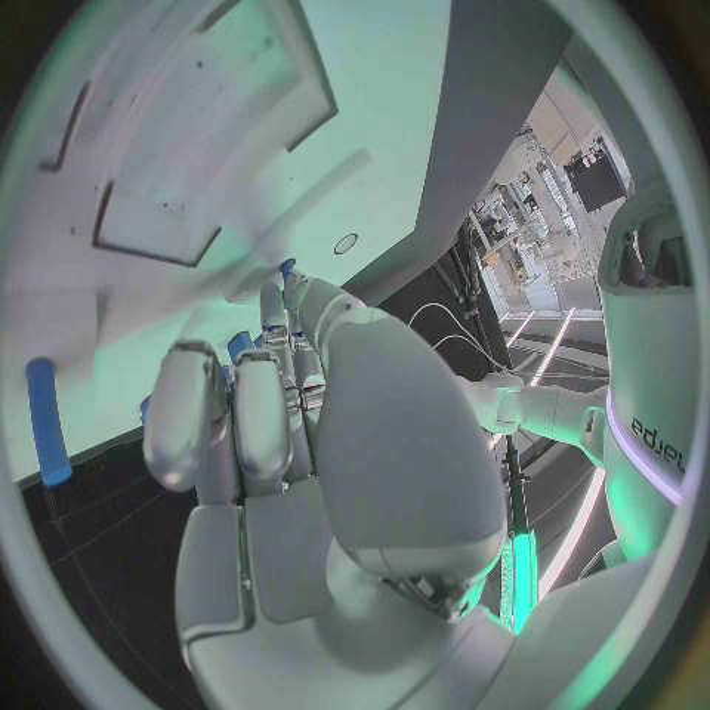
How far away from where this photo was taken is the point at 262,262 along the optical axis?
11.2 centimetres

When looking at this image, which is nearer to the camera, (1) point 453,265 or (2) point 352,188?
(2) point 352,188

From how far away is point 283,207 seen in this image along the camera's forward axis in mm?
85

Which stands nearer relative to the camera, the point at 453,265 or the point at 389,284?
the point at 389,284

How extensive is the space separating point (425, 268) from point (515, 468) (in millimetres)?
622

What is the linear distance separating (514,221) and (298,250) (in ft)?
12.848

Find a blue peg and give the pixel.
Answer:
(48, 422)

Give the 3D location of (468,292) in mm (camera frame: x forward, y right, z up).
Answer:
(604, 415, 171)

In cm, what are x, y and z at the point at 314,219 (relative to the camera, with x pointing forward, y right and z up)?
(10.7, -2.0, 6.3)

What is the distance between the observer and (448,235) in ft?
1.257

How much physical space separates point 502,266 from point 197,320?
13.277 feet

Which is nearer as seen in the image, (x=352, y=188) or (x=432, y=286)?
(x=352, y=188)

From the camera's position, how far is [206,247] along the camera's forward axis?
2.26 inches

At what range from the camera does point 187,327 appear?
0.112 metres

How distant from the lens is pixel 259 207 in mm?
76

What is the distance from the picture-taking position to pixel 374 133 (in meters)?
0.075

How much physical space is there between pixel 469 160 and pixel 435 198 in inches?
2.03

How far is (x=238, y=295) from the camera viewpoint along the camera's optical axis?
125mm
